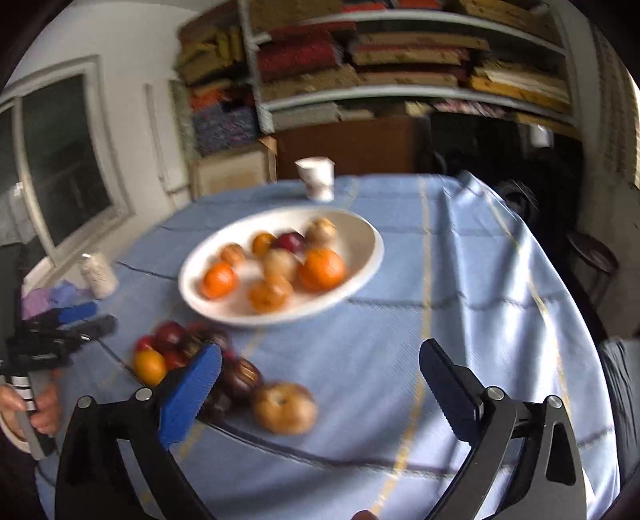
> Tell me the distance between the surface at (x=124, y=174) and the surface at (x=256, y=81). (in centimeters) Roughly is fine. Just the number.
95
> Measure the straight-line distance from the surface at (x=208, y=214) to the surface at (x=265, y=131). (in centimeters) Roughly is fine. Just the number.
98
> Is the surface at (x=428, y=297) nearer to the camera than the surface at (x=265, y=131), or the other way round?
surface at (x=428, y=297)
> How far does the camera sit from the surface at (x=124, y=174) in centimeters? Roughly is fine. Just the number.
102
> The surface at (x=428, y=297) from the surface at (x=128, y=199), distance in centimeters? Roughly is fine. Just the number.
160
